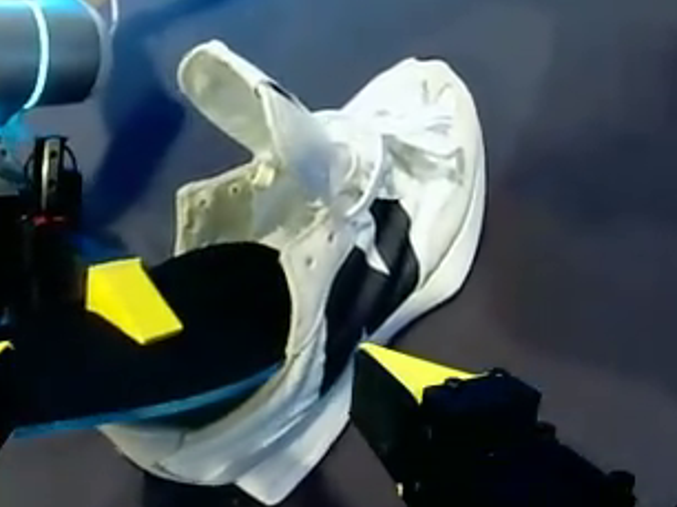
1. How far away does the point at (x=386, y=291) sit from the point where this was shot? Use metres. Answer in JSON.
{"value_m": 0.221}
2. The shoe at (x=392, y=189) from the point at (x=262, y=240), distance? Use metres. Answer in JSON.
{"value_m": 0.068}
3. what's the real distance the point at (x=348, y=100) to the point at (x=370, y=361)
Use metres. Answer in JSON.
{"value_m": 0.308}
